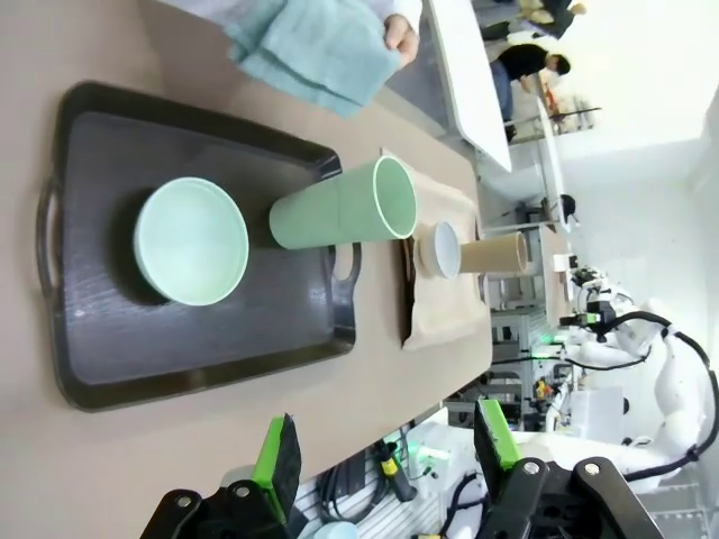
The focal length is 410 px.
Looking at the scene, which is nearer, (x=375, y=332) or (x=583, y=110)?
(x=375, y=332)

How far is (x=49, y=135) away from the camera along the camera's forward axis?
0.925 feet

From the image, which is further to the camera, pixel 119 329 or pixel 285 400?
pixel 285 400

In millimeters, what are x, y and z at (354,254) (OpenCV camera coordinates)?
(3, -41, 705)

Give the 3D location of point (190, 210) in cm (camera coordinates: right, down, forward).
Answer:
(-16.5, -6.9, 38.9)

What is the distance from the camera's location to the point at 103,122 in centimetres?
33.2

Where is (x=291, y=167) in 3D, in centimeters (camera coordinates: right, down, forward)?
(-9.4, -16.9, 60.6)

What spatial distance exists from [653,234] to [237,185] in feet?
13.666

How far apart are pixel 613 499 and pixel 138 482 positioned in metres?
0.419

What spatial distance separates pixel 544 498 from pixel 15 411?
368 mm

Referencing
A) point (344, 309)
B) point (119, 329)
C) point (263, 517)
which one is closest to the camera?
point (263, 517)

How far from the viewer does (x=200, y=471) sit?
41.5cm

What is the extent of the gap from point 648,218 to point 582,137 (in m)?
1.047

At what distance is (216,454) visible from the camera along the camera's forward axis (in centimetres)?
44.0

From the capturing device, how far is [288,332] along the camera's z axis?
1.869 ft

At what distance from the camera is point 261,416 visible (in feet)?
1.704

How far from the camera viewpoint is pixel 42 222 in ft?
0.919

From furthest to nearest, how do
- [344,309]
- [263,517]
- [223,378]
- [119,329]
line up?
[344,309], [223,378], [119,329], [263,517]

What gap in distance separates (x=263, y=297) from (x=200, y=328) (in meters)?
0.116

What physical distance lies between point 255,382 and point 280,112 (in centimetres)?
40.3

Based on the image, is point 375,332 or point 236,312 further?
point 375,332

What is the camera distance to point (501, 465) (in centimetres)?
10.1

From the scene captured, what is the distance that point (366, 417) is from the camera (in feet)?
2.482
